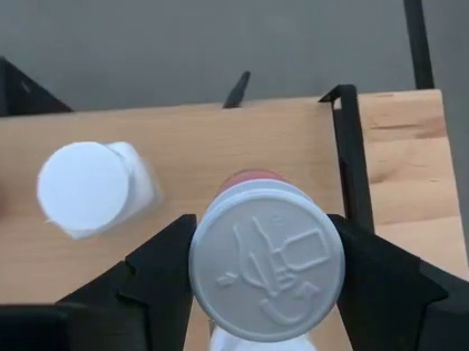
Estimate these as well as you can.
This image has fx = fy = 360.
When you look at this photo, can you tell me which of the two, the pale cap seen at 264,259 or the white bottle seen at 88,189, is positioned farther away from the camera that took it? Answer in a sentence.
My answer is the white bottle.

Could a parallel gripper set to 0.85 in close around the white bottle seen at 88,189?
no

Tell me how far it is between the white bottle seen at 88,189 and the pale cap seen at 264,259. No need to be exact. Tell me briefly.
4 in

